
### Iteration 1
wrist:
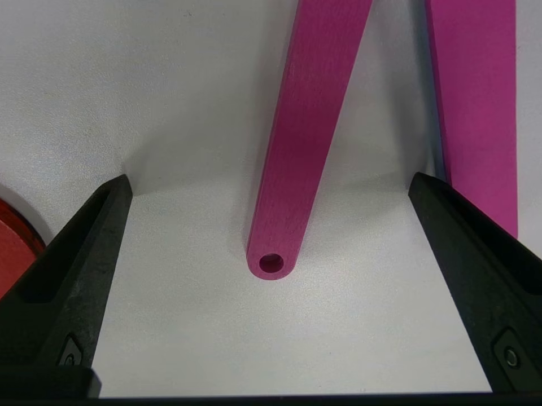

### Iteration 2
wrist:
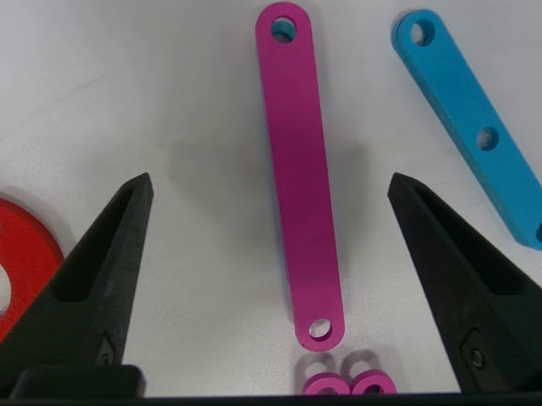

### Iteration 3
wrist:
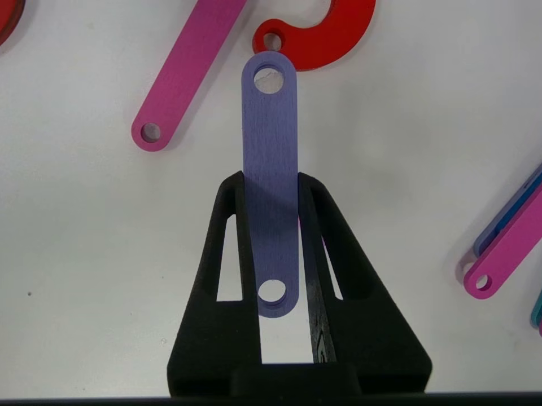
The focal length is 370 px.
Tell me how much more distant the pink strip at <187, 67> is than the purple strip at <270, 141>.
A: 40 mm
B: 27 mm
A

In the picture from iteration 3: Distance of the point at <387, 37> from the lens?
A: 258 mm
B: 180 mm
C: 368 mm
B

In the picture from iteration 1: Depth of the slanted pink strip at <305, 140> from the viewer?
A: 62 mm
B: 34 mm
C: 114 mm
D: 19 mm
C

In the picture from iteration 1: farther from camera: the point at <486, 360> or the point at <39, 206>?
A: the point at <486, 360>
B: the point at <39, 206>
B

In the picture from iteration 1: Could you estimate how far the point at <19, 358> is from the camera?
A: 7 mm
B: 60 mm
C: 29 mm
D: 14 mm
B

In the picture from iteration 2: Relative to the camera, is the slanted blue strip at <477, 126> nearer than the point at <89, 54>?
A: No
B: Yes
A

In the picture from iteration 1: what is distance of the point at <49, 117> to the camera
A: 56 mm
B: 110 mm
B

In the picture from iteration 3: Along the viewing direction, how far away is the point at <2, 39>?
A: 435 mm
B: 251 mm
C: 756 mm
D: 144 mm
D

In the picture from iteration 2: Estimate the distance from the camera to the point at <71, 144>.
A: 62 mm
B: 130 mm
B

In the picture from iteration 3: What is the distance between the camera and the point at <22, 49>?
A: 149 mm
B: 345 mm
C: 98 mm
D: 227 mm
A

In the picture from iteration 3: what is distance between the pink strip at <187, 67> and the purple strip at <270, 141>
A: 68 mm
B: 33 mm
A

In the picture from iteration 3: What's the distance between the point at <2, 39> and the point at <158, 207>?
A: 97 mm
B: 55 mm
A

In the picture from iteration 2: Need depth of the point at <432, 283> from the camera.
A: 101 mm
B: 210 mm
A

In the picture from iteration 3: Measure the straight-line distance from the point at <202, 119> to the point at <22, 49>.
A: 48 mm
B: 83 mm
B

